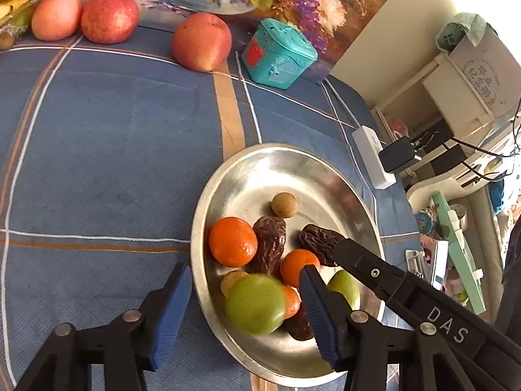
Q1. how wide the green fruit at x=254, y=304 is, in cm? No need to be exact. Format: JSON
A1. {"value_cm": 4}

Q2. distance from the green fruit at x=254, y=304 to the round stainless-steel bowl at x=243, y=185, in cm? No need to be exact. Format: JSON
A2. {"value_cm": 12}

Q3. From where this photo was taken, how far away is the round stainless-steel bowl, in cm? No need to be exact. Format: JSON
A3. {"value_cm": 23}

